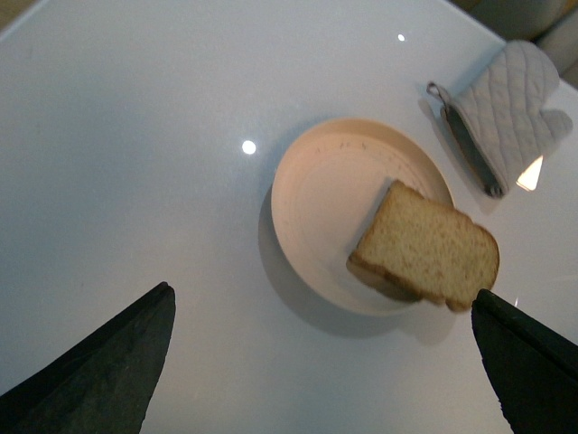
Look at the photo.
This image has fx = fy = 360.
What's the bread's width, in mm? No need to be exact.
134
Camera distance of the bread, in mm? No need to be exact.
369
